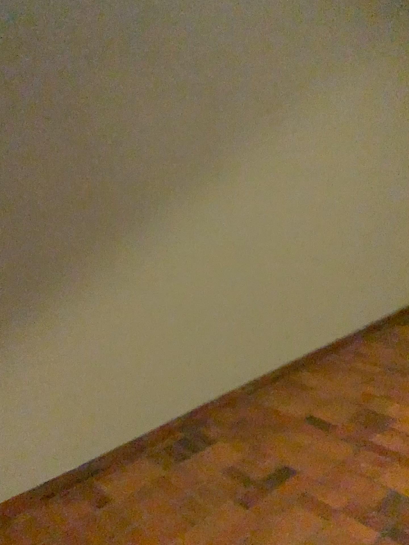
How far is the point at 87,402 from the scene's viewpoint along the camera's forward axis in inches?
96.0

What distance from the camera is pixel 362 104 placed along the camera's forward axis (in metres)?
3.64

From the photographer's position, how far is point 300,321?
12.1 ft

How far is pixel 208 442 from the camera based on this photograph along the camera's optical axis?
8.87 feet

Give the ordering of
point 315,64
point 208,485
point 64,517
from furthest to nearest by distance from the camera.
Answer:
point 315,64
point 208,485
point 64,517

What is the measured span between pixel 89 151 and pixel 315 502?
6.75ft

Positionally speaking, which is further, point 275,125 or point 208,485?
point 275,125

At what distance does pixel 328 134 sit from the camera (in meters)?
3.52

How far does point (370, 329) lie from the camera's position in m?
4.15

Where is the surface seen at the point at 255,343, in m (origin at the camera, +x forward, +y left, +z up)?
(3.35, -0.39, -0.57)

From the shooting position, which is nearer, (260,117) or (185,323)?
(185,323)

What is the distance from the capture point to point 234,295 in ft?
10.2

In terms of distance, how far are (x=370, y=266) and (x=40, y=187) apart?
9.48 feet

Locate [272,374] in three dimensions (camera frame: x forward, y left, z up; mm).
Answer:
(3496, -535, -839)

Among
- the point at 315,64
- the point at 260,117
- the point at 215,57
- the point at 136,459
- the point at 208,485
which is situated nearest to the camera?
the point at 208,485

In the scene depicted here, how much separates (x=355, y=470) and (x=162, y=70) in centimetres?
242

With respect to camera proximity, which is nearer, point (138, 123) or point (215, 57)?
point (138, 123)

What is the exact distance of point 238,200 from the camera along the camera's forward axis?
2998mm

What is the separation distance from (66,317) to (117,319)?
31 cm

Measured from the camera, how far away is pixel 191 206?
275 centimetres

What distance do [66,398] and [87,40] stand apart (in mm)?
1792

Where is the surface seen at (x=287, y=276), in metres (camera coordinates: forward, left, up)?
(3.47, -0.65, -0.08)

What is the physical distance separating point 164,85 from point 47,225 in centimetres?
105
